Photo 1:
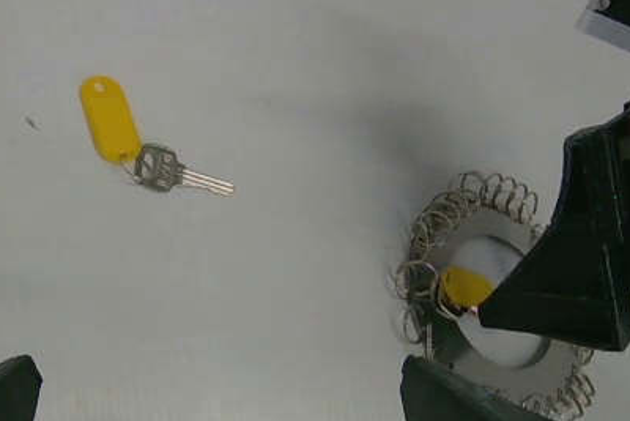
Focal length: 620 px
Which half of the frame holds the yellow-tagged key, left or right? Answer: Left
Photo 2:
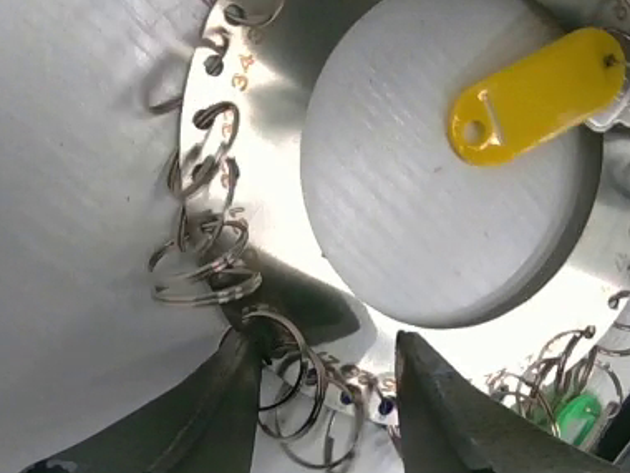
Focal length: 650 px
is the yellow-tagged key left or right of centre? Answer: Right
